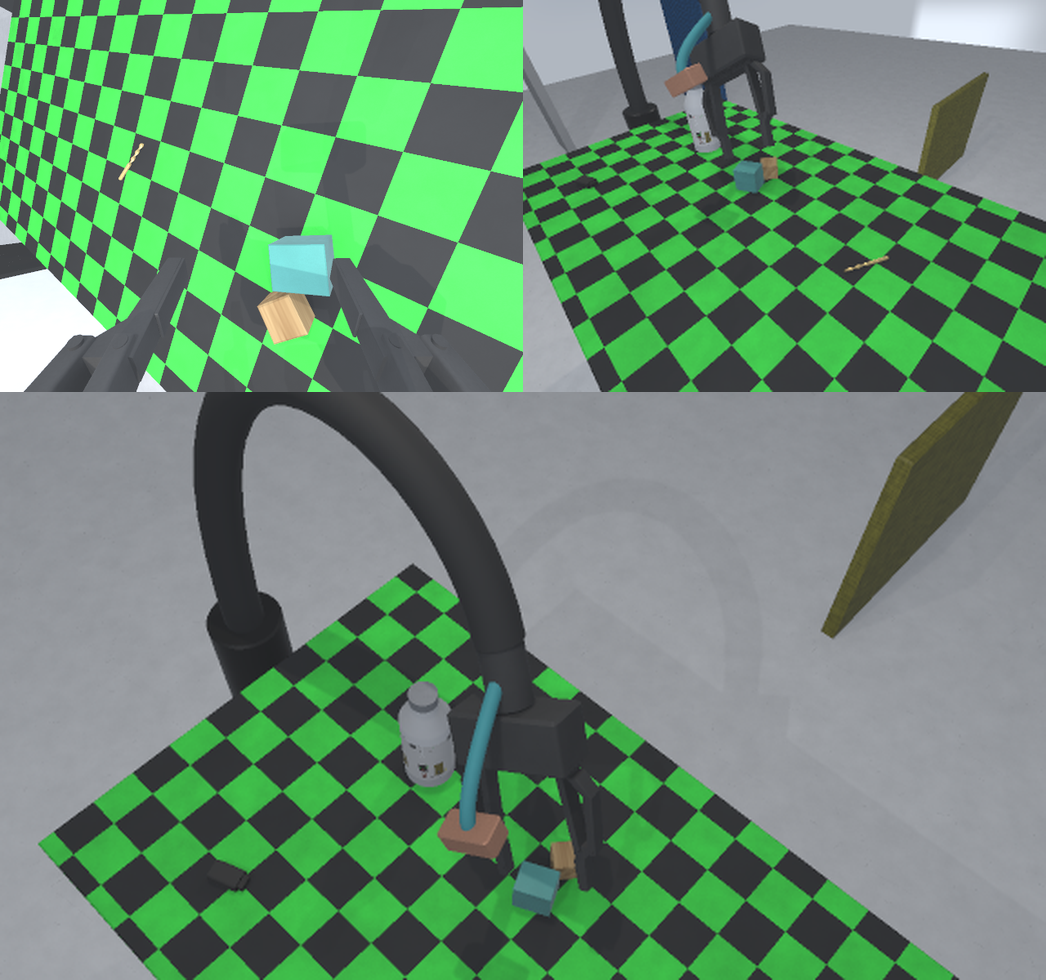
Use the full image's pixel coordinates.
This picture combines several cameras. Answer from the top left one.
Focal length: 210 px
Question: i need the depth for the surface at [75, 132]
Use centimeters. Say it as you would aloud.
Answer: thirty-four centimetres

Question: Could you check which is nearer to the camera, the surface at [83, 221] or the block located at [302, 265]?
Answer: the block located at [302, 265]

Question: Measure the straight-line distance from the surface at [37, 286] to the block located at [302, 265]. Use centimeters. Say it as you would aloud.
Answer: one hundred sixty-six centimetres

